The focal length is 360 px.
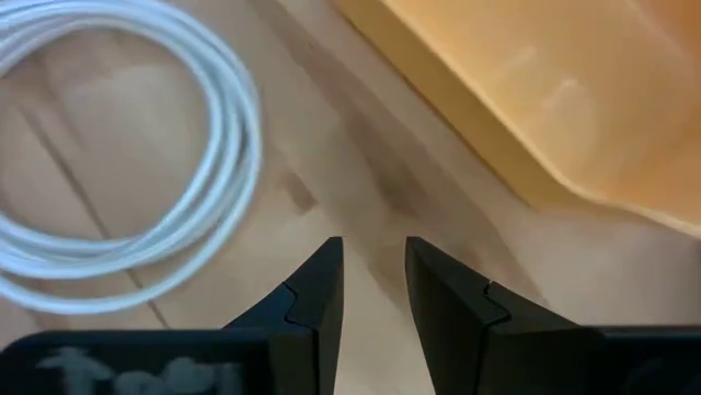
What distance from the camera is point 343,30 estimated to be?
17.7 centimetres

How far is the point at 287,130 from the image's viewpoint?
168mm

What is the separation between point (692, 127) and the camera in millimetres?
161

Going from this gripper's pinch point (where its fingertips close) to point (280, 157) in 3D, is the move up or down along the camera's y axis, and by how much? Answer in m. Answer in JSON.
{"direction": "up", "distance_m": 0.037}

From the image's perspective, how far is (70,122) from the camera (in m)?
0.17

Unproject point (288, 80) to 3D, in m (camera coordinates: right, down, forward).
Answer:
(-0.029, -0.057, 0.172)

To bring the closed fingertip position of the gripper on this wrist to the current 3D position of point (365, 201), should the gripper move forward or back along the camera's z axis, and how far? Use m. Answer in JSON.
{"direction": "forward", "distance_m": 0.054}

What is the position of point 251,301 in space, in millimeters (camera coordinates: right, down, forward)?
(-43, 45, 156)

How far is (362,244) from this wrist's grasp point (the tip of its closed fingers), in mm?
51

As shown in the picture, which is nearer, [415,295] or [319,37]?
[415,295]

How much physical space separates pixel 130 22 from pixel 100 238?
0.10m

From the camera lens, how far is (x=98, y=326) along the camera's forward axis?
6.02 inches

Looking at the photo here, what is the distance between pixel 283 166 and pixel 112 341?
136 millimetres

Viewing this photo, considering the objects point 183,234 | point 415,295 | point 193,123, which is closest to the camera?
point 415,295

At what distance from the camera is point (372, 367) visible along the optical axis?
0.15 m

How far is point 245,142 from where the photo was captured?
157mm

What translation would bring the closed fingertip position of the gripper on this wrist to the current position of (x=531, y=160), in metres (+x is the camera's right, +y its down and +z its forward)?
(0.051, -0.031, 0.009)

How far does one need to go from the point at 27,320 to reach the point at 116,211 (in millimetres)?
58

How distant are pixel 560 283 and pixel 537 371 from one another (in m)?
0.13

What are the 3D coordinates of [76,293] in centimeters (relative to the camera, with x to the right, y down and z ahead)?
(-12.0, 4.2, 15.5)

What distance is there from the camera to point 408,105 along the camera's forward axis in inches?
6.74

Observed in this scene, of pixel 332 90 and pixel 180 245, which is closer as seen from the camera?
pixel 180 245

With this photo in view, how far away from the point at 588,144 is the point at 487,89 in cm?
5.4

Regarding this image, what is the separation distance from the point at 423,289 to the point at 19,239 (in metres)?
0.17

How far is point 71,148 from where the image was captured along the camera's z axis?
166 mm

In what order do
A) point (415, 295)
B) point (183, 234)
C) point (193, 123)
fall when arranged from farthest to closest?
1. point (193, 123)
2. point (183, 234)
3. point (415, 295)

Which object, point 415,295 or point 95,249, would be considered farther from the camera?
point 95,249
